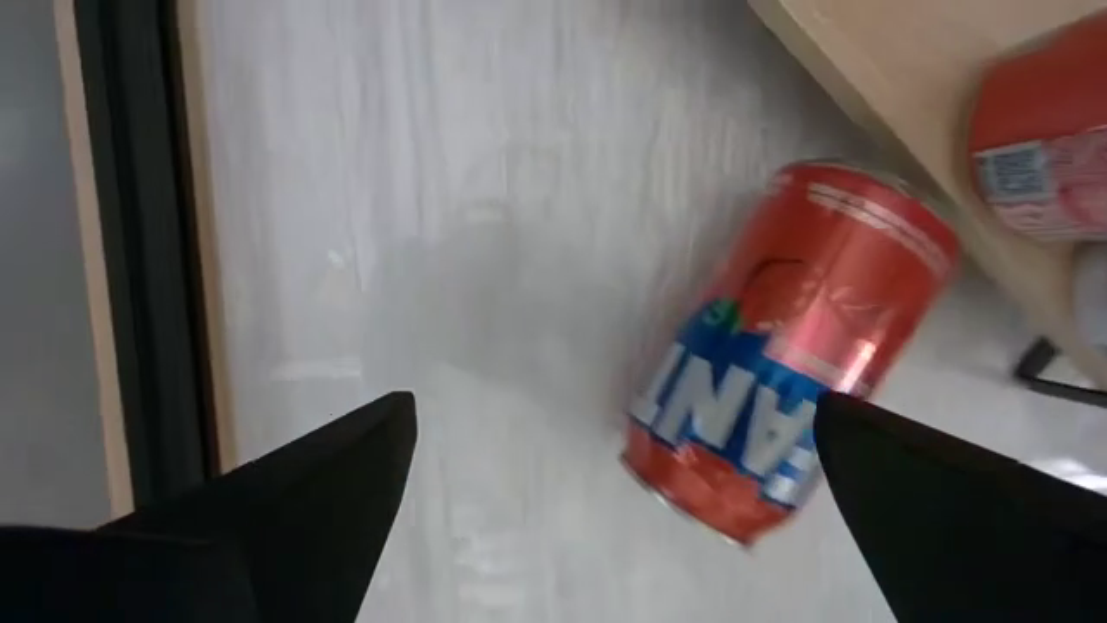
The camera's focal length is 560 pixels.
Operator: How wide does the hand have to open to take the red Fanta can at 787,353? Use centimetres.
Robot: 5.8 centimetres.
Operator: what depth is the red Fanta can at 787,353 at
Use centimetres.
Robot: 16.5 centimetres.
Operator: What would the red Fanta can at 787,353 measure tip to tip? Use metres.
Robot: 0.115 metres.
